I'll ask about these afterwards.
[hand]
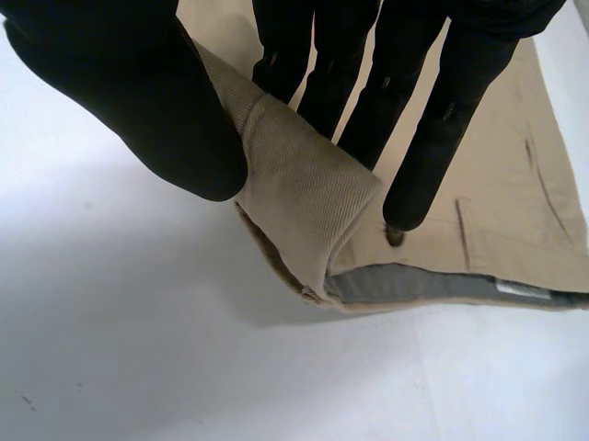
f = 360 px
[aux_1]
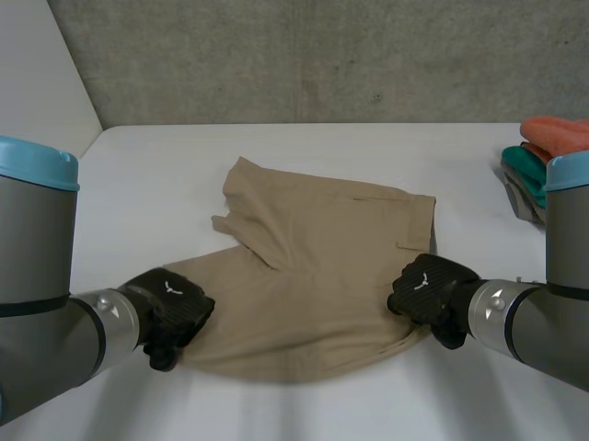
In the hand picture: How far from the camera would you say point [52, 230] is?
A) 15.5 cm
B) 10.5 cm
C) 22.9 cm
A) 15.5 cm
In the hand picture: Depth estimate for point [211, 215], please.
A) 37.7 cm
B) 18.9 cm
B) 18.9 cm
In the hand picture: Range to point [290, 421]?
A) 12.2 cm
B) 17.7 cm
B) 17.7 cm
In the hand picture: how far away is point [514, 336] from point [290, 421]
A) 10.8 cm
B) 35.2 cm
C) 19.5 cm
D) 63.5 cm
C) 19.5 cm
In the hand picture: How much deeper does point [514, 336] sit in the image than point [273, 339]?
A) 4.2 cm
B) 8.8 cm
B) 8.8 cm
